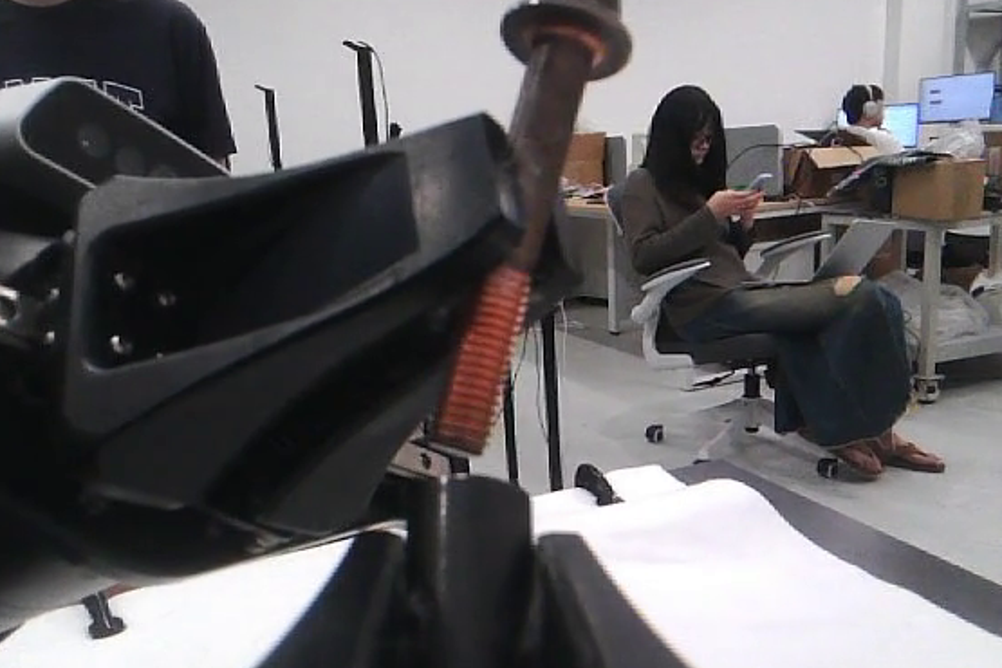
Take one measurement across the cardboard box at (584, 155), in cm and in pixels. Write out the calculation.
Physical size ≈ 28.2 cm
Opposite edges: (583, 185), (585, 134)
Size in the image = √((585 - 583)² + (185 - 134)²) = 51 px
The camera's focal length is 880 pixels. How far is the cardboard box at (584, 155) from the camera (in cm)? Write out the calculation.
Depth = focal length × physical size / size in the image = 880 × 28.2 / 51 = 486.6 cm
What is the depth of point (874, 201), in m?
3.458
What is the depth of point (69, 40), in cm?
118.0
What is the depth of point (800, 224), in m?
3.518
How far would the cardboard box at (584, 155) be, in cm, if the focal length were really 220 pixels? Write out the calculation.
Depth = focal length × physical size / size in the image = 220 × 28.2 / 51 = 121.6 cm
